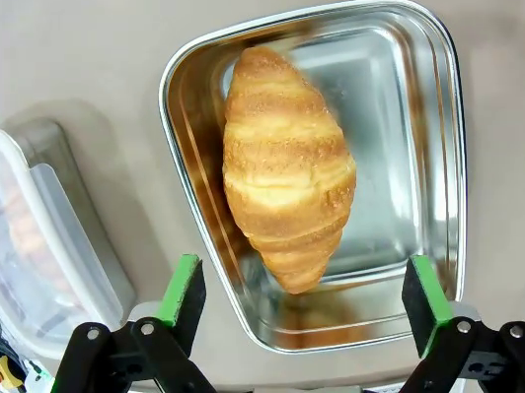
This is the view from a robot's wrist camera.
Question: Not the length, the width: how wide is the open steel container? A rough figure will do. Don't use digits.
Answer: Thirteen centimetres.

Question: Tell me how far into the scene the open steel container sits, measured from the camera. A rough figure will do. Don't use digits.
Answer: Nineteen centimetres.

